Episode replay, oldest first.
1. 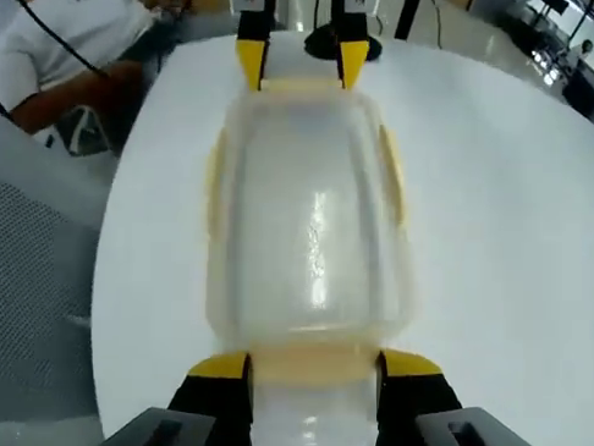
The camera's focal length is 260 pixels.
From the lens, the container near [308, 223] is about 16 centimetres away.
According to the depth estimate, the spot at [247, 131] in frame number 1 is 20 centimetres from the camera.
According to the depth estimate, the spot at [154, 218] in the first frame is 20 centimetres from the camera.
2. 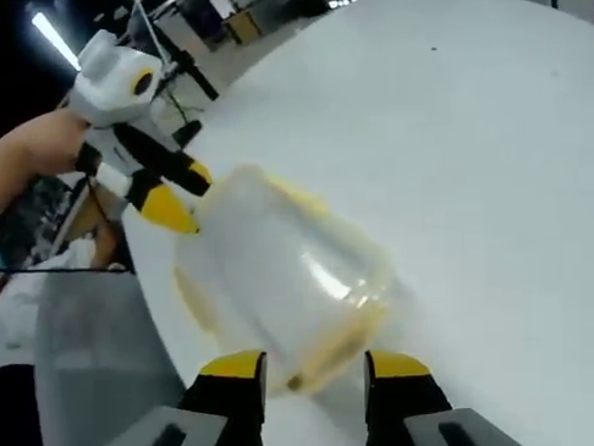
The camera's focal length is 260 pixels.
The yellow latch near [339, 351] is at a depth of 18 centimetres.
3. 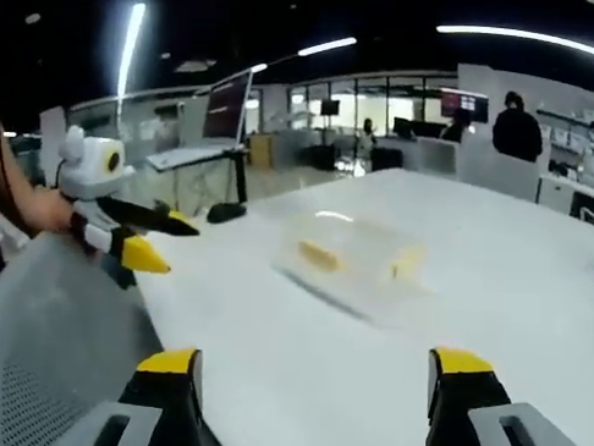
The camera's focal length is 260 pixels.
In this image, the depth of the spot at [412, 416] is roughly 16 centimetres.
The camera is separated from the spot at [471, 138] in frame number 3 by 191 centimetres.
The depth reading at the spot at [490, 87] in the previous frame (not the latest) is 23 centimetres.
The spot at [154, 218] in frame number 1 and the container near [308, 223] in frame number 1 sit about 14 centimetres from each other.
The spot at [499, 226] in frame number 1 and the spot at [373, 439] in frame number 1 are 22 centimetres apart.
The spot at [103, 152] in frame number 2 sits 16 centimetres from the camera.
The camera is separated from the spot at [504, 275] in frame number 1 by 18 centimetres.
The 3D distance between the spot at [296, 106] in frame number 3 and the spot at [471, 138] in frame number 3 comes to 418 centimetres.
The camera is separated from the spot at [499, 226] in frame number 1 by 20 centimetres.
